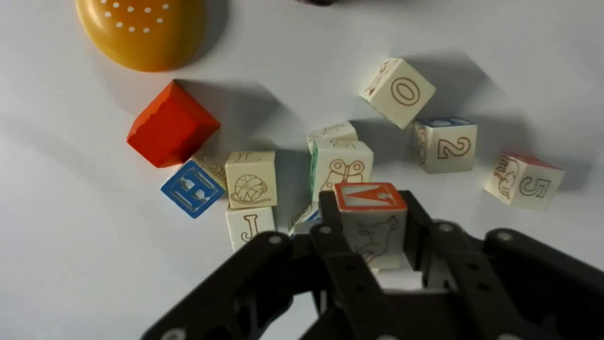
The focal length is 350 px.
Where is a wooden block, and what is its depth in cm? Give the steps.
Position in the image: (175, 124)
Edge pixels: (144, 157), (197, 102)
Apparent span = √((197 - 144)² + (157 - 102)²) = 76 px
True span ≈ 4.6 cm
Depth = focal length · true span / apparent span = 350 · 4.6 / 76 = 21.2 cm
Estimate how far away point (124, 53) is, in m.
0.203
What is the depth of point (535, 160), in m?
0.245
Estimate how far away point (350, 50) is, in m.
0.223
